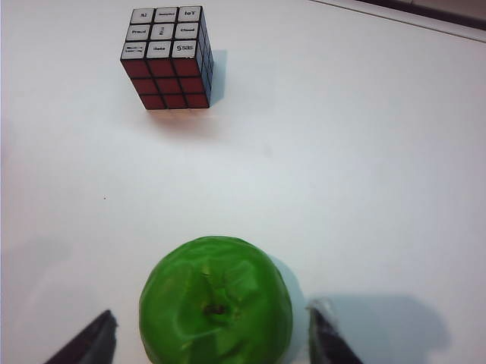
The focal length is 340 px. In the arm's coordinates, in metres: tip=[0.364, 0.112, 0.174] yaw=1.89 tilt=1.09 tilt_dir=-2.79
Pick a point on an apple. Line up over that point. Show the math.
Apple: pixel (216, 306)
Spot straight below the gripper: (237, 341)
Offset right in the picture: about -0.010 m
Offset up in the picture: about 0.015 m
Picture right, in the arm's axes = (cos(yaw), sin(yaw)) = (cos(1.89), sin(1.89)) = (-0.314, 0.949)
Picture up, in the arm's axes = (-sin(yaw), cos(yaw)) = (-0.949, -0.314)
Move = offset right * picture right + offset up * picture up = -0.010 * (-0.314, 0.949) + 0.015 * (-0.949, -0.314) = (-0.011, -0.014) m
New position = tip + move = (0.364, 0.112) + (-0.011, -0.014) = (0.353, 0.098) m
Length of the move = sqrt((-0.011)^2 + (-0.014)^2) = 0.018 m
Lined up to begin with (within 0.02 m)? 0.018 < 0.02, so yes
